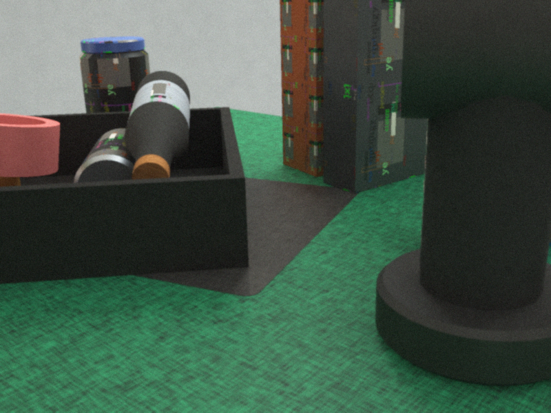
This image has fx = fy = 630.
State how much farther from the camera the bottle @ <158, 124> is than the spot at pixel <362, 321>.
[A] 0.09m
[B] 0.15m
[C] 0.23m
[B] 0.15m
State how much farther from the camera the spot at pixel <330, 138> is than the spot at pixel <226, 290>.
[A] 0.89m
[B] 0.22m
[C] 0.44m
[B] 0.22m
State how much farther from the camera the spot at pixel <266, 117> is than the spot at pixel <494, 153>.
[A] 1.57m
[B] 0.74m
[B] 0.74m
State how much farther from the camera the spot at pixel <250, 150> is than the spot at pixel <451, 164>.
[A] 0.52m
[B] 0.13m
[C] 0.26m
[A] 0.52m
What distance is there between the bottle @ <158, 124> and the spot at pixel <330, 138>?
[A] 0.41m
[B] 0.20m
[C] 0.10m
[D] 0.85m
[B] 0.20m
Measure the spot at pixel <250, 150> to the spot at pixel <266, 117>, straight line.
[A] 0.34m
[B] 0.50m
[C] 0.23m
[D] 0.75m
[C] 0.23m
